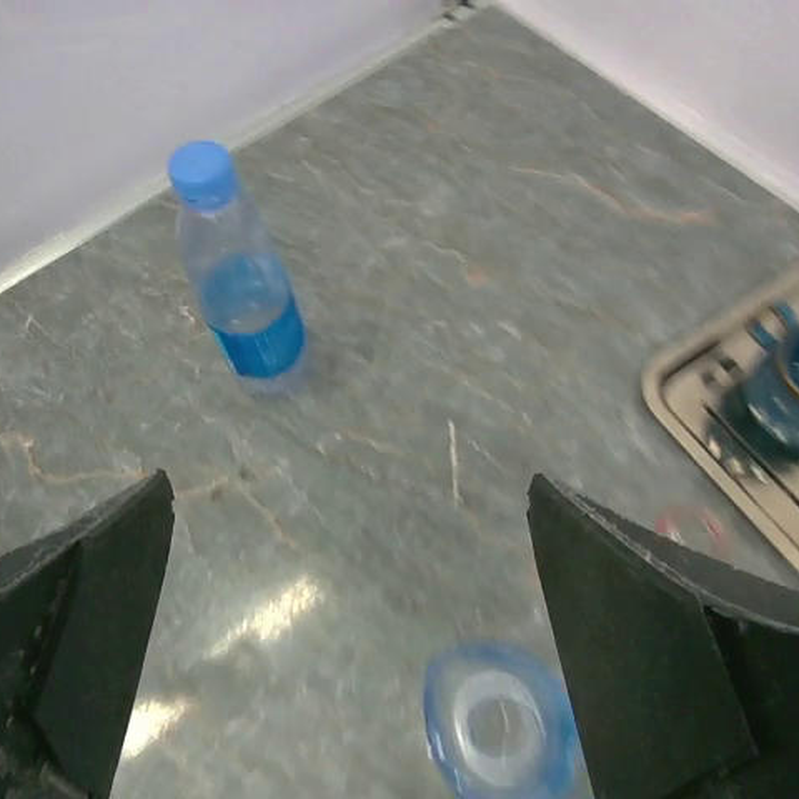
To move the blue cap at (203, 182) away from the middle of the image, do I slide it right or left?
left
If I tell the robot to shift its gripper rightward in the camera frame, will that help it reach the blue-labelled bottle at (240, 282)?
no
